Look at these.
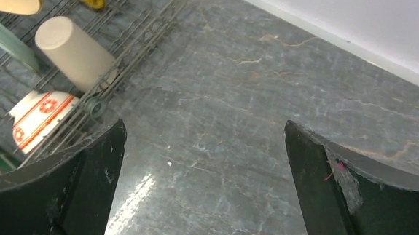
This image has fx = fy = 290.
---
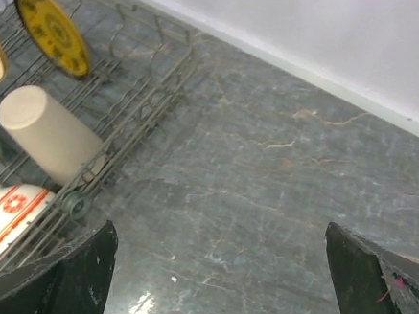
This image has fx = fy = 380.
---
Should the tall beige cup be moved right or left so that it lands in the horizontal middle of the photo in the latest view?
right
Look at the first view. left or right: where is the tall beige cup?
left
